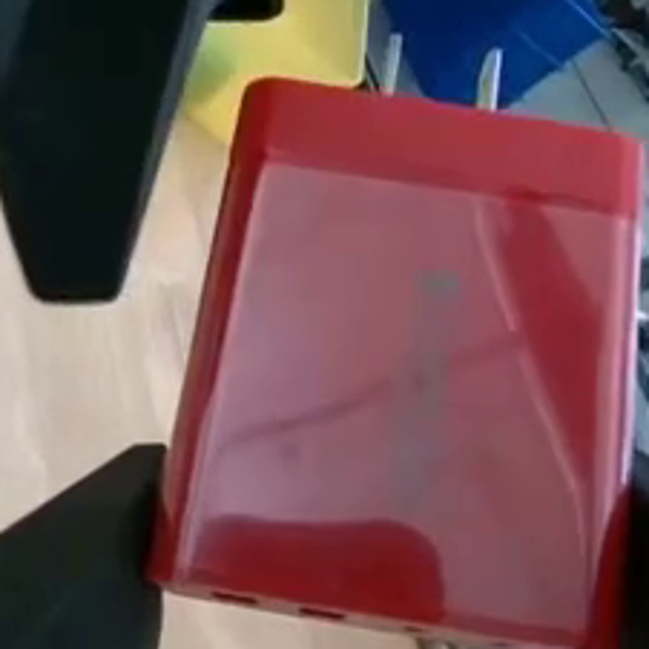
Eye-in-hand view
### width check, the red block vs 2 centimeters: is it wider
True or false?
true

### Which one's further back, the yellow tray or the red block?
the yellow tray

